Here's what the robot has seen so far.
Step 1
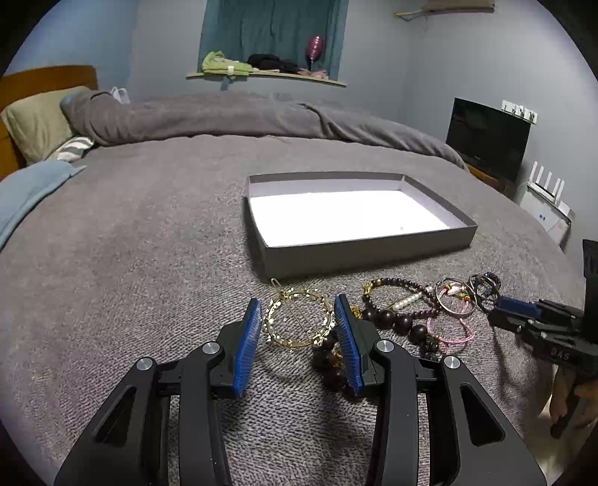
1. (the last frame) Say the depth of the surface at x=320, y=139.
75 centimetres
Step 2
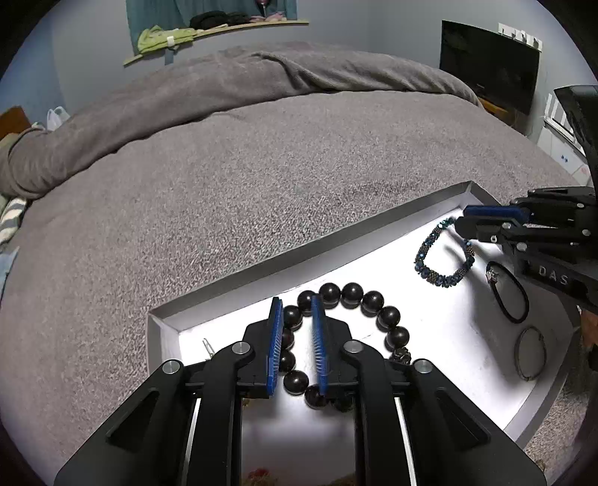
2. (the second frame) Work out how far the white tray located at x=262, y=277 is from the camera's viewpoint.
14 centimetres
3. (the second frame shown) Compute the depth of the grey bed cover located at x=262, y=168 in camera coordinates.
27 centimetres
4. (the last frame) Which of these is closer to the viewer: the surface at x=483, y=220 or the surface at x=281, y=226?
The surface at x=483, y=220
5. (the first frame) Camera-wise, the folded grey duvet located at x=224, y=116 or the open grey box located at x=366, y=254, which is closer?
The open grey box
